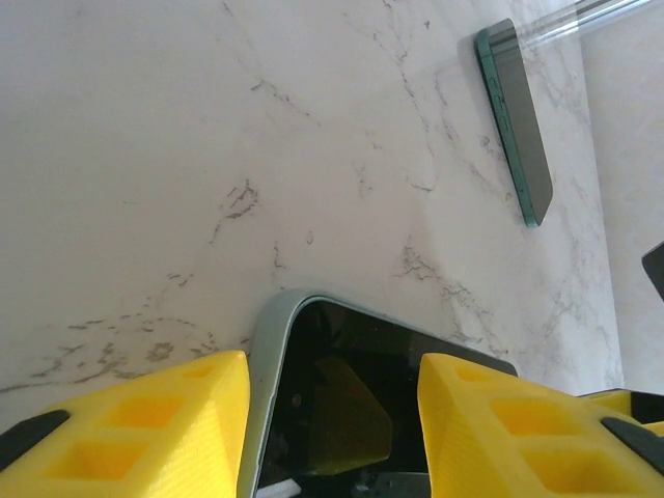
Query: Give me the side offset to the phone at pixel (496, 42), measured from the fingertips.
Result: 11 cm right.
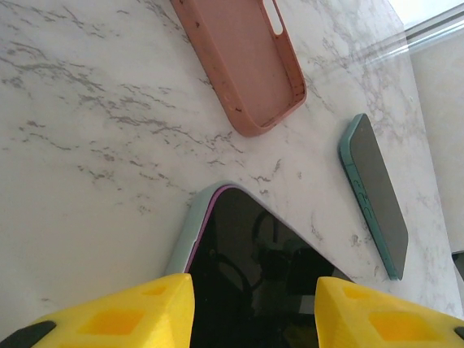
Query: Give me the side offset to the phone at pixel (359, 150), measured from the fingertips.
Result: 8 cm right.
